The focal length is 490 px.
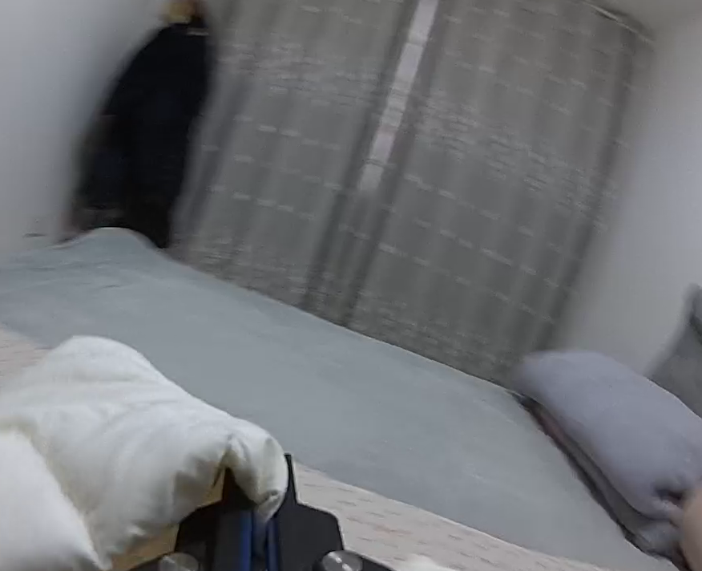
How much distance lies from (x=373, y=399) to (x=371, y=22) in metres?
2.10

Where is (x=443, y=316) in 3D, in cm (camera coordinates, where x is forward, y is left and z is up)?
(257.1, -49.0, -15.3)

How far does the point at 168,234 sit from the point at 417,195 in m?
1.27

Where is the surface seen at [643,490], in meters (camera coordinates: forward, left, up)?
(0.805, -0.614, -0.376)

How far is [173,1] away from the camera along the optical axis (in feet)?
7.26

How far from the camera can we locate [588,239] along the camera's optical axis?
2567mm

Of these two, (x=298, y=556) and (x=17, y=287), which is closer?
(x=298, y=556)

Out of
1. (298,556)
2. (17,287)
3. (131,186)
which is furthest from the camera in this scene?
(131,186)

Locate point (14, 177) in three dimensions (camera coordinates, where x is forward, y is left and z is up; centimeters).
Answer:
(162.8, 132.5, 48.7)

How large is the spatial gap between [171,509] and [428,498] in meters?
0.67

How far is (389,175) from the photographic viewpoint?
2.44 m

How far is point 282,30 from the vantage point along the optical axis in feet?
7.60

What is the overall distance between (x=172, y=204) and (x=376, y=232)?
1.02 m

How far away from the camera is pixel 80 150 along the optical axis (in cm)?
205.9

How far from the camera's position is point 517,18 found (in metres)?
2.39

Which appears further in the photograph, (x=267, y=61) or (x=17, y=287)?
(x=267, y=61)

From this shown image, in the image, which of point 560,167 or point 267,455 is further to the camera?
point 560,167

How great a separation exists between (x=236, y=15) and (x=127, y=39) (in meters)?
0.58

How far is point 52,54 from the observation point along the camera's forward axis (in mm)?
1561

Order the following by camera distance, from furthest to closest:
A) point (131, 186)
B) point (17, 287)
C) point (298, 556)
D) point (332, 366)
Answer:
point (131, 186), point (332, 366), point (17, 287), point (298, 556)

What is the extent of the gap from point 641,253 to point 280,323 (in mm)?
1940

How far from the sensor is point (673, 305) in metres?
1.87

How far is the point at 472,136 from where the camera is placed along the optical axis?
2454mm
